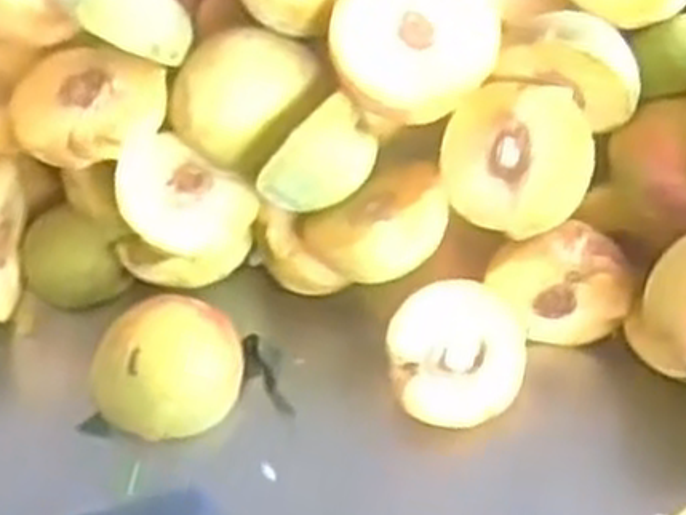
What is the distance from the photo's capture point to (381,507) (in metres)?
0.497

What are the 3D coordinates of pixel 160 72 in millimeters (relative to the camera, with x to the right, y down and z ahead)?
(-77, -78, 517)

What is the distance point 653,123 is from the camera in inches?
19.49

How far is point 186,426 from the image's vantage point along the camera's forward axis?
0.512 m

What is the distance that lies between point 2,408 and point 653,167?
29.5 cm

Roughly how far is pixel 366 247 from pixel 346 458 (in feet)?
0.300

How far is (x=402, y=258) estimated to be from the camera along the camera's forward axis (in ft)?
1.650

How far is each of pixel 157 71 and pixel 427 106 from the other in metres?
0.116

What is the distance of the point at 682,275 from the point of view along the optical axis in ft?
1.527

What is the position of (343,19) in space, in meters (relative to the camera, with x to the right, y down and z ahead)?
(0.000, -0.096, 0.490)

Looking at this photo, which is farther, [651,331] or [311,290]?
[311,290]

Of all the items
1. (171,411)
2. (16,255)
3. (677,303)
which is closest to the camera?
(677,303)

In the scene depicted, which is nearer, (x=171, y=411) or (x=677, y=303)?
(x=677, y=303)

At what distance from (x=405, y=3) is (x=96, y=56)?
0.435 feet

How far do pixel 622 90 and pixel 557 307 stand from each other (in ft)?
0.321

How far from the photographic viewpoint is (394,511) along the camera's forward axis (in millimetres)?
496

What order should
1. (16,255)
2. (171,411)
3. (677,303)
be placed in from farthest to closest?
1. (16,255)
2. (171,411)
3. (677,303)

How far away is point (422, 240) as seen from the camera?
0.502 meters

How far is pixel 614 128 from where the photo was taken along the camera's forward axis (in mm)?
500

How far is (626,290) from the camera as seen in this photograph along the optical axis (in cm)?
49.7

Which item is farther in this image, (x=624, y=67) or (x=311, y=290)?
(x=311, y=290)

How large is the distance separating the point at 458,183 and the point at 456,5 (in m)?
0.075

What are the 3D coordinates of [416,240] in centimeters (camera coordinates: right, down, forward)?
(3.1, -0.7, 50.1)
